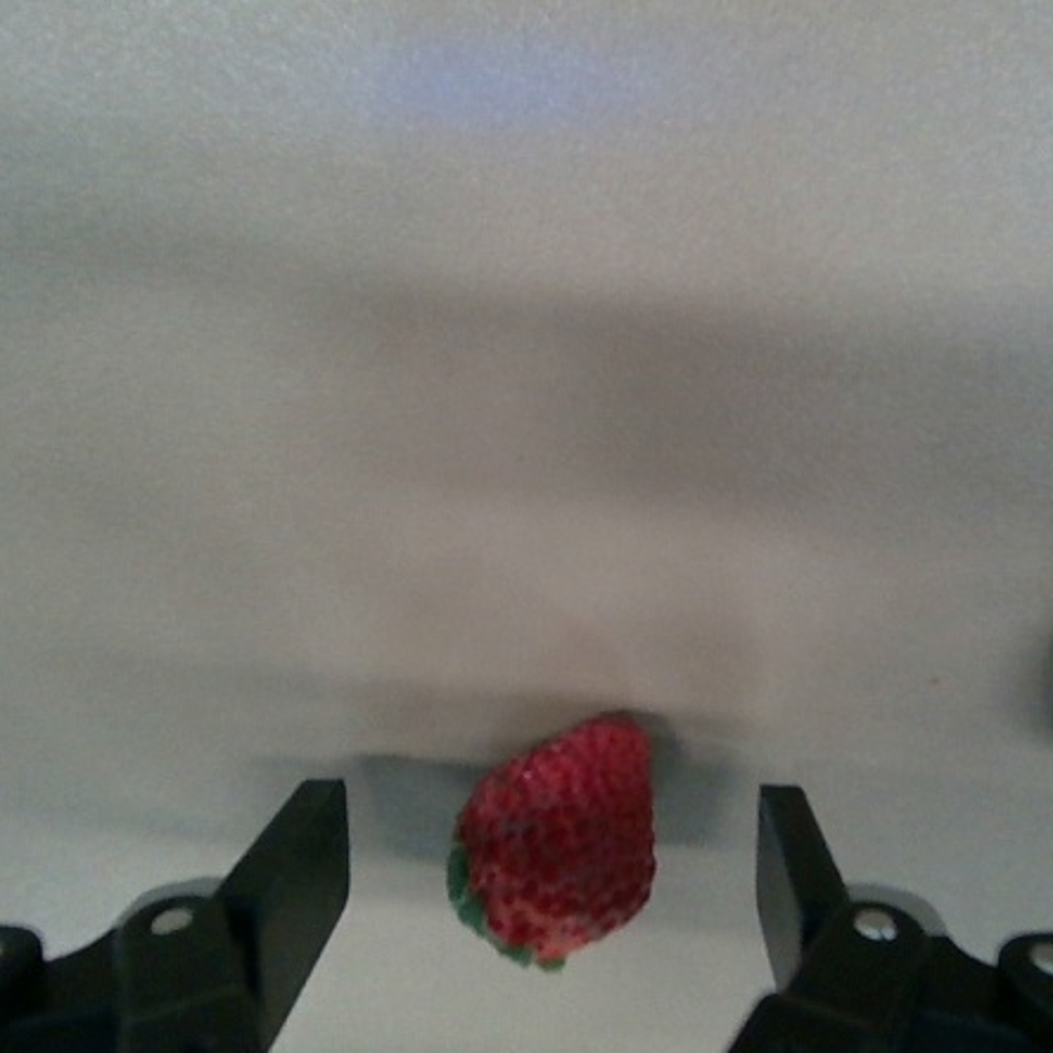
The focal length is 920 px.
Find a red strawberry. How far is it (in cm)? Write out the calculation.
Location: (553, 864)
Opposite edges: (458, 913), (650, 787)
Size in the image = √((650 - 458)² + (913 - 787)²) = 230 px
Actual size ≈ 3.4 cm
Depth = focal length · actual size / size in the image = 920 · 3.4 / 230 = 13.6 cm
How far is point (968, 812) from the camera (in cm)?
16.2
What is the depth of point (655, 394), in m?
0.136
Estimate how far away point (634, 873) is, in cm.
13.9
